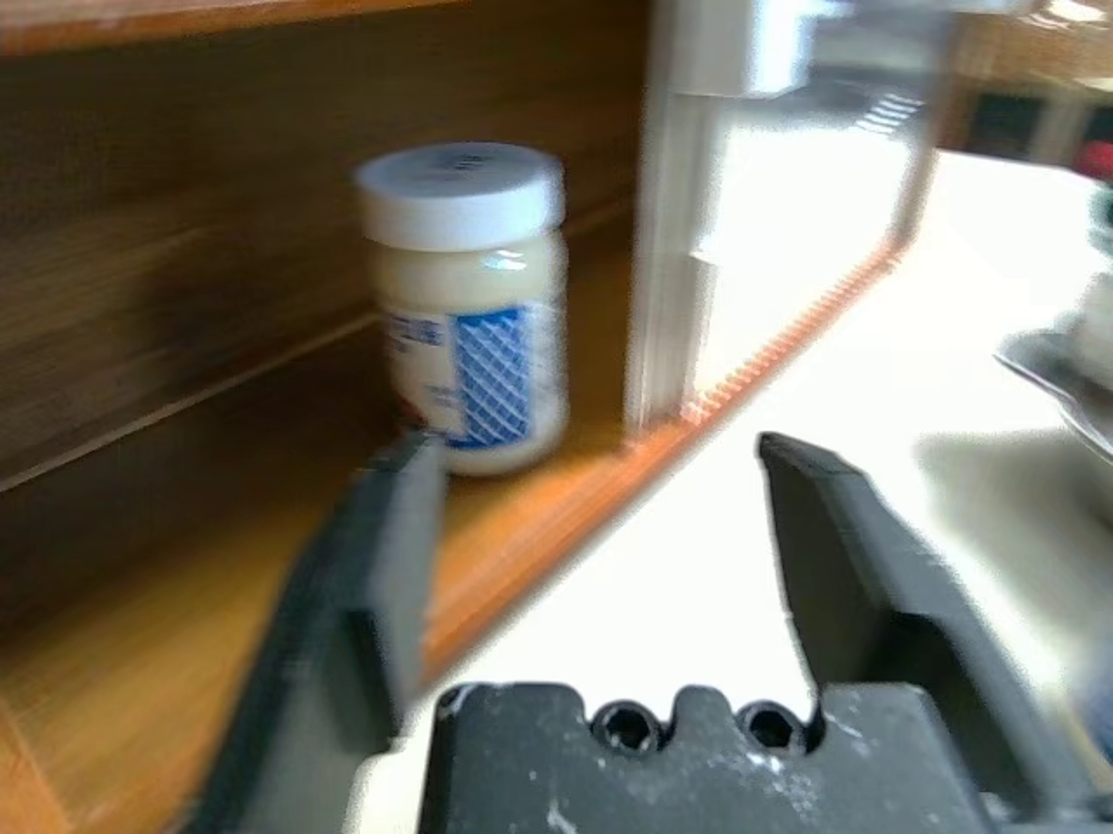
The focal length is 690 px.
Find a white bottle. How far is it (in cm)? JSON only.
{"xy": [461, 218], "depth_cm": 17.7}
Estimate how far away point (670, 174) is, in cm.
18.6
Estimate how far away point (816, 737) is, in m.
0.06
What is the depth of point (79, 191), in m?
0.20
